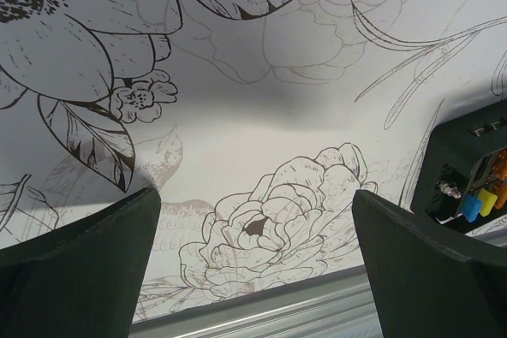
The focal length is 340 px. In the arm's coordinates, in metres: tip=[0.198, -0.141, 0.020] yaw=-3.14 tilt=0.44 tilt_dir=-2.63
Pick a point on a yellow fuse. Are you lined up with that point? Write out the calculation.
Yellow fuse: pixel (489, 198)
Going straight down, the gripper lands at: (231, 171)
Offset right in the image: about 0.165 m
Offset up in the image: about -0.051 m
Image right, in the arm's axes = (cos(yaw), sin(yaw)) = (cos(-3.14), sin(-3.14)) = (-1.000, -0.002)
Image up, in the arm's axes = (-sin(yaw), cos(yaw)) = (0.002, -1.000)
Move = offset right * image right + offset up * image up = 0.165 * (-1.000, -0.002) + (-0.051) * (0.002, -1.000) = (-0.165, 0.051) m
New position = tip + move = (0.198, -0.141) + (-0.165, 0.051) = (0.033, -0.090) m
Distance to move = sqrt((-0.165)^2 + 0.051^2) = 0.173 m
Lined up (within 0.02 m)? 0.173 >= 0.02, so no
